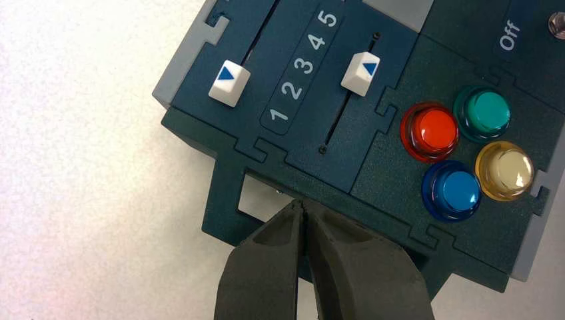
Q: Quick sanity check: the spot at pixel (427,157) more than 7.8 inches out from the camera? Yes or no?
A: no
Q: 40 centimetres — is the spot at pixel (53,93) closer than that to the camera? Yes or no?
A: yes
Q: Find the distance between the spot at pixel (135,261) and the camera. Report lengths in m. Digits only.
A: 0.213
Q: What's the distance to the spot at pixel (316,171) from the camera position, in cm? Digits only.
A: 14.5
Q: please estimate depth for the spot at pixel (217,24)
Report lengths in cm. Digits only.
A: 14.7
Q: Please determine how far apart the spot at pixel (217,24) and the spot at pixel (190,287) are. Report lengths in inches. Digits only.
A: 7.2
